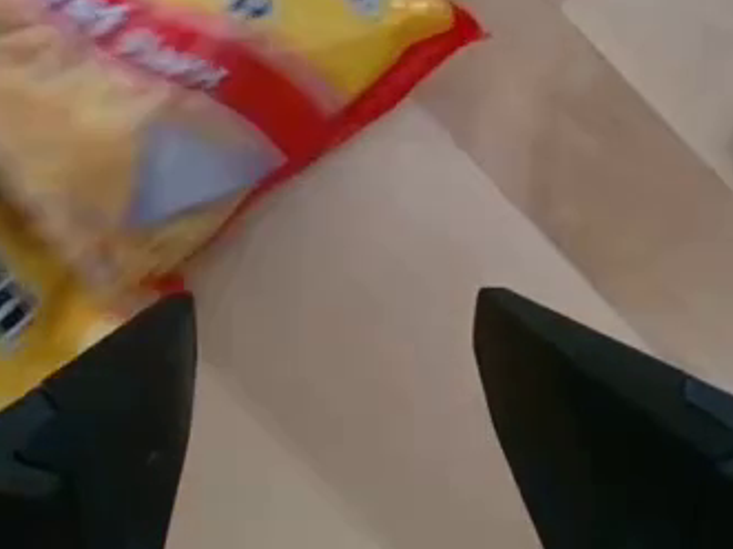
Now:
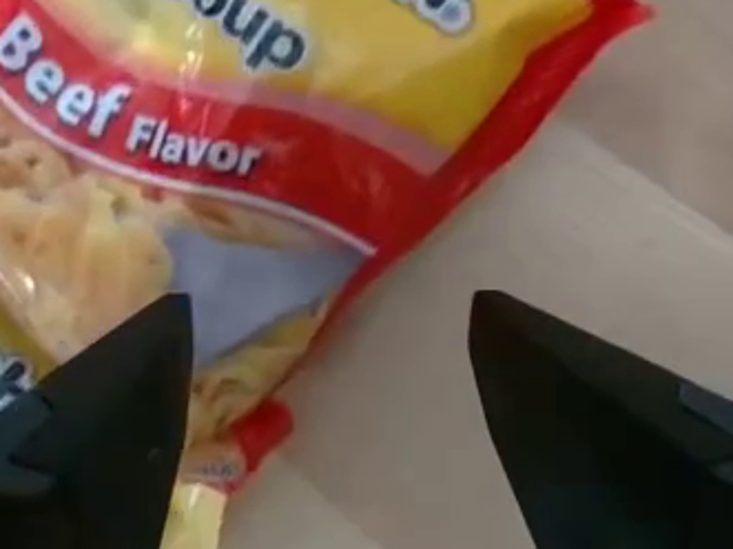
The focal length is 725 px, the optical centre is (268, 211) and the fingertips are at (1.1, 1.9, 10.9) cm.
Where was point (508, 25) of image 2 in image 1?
[401, 23]
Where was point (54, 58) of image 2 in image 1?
out of view
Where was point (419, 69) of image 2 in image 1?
[342, 40]
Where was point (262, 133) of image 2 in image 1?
[228, 62]
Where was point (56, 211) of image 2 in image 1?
[59, 88]
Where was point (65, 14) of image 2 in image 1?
out of view
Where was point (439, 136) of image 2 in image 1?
[344, 89]
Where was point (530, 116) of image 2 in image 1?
[400, 89]
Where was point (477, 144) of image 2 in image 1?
[364, 101]
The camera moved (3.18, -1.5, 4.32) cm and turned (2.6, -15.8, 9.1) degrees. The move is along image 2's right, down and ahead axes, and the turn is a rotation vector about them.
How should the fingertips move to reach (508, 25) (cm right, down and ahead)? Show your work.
Same point in image 1: (401, 23)
Lens distortion: small
With the camera's turn undone = (401, 23) rotated by (-2.6, 15.8, -9.1) degrees = (588, 6)
Parallax in x = 588 − 508 = 80 px
Pixels from centre = 588 − 268 = 320 px
Depth = (focal length × move right − pixels from centre × move ahead) ÷ parallax = (725 × 3.18 − 320 × 4.32) ÷ 80 = (2305.5 − 1382.4) ÷ 80 = 923.1 ÷ 80 = 11.5 cm
Right of the camera = (x − centre x) × depth ÷ focal length = (508 − 268) × 11.5 ÷ 725 = 3.8 cm
Down from the camera = (y − centre y) × depth ÷ focal length = (25 − 211) × 11.5 ÷ 725 = -3.0 cm
Offset = (right, down, depth) − fingertips = (3.8, -3.0, 11.5) − (1.1, 1.9, 10.9) = (2.7, -4.9, 0.6) cm
Would the fingertips close on that exact spot? no
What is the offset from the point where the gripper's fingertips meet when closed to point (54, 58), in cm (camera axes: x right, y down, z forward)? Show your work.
Same point in image 1: out of view, so can't triangulate
Depth by eye ≈ 12.8 cm
Right of the camera = (x − centre x) × depth ÷ focal length = (54 − 268) × 12.8 ÷ 725 = -3.8 cm
Down from the camera = (y − centre y) × depth ÷ focal length = (58 − 211) × 12.8 ÷ 725 = -2.7 cm
Offset = (right, down, depth) − fingertips = (-3.8, -2.7, 12.8) − (1.1, 1.9, 10.9) = (-4.9, -4.6, 1.9) cm
Would the fingertips close on that exact spot? no
